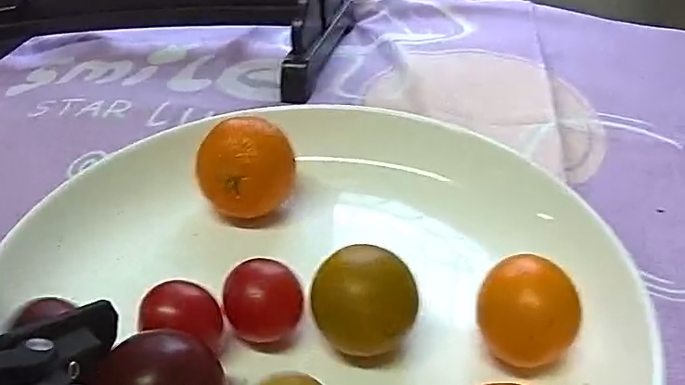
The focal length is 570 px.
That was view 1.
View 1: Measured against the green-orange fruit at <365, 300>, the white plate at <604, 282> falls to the right in the image.
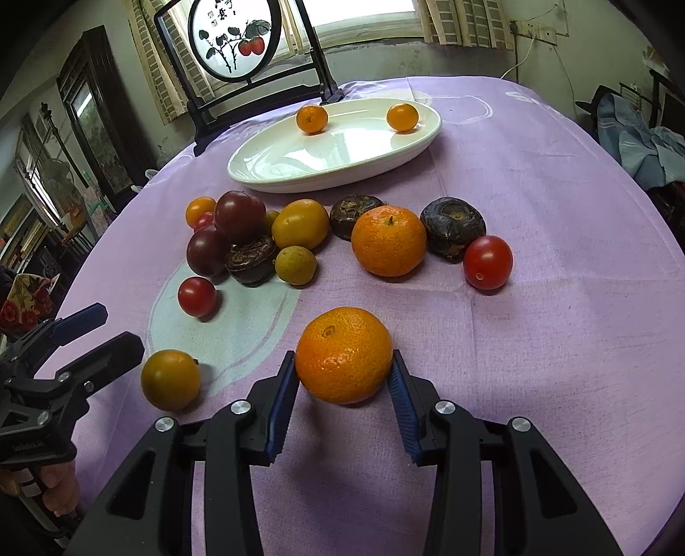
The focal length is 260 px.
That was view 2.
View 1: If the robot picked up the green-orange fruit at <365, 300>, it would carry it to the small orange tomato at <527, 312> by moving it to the right in the frame.
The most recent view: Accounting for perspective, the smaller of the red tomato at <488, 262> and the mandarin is the red tomato.
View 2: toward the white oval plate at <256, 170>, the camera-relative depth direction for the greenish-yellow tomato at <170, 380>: farther
